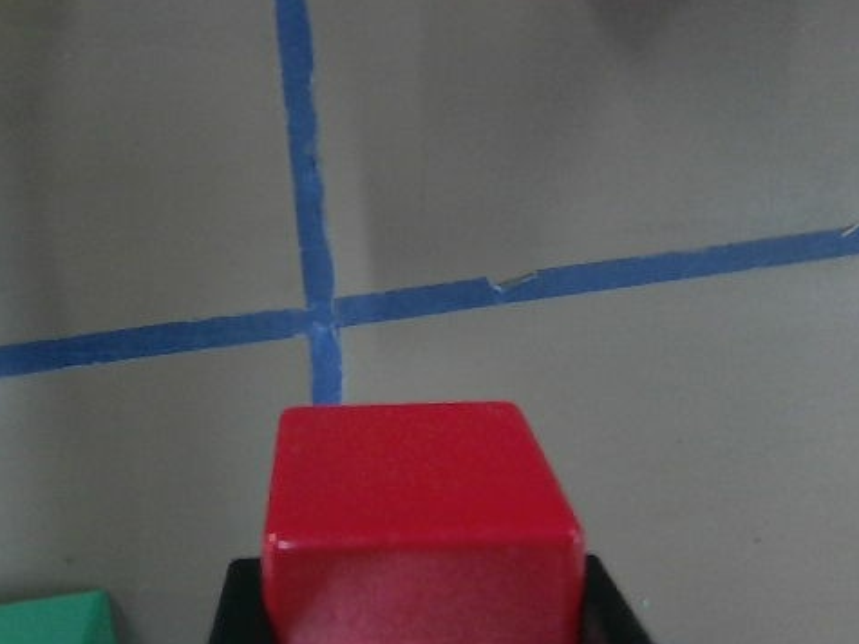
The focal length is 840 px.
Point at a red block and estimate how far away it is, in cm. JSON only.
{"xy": [424, 556], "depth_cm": 13.5}
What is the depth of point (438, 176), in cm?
25.8
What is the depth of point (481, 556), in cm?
13.4
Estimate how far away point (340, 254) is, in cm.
26.0
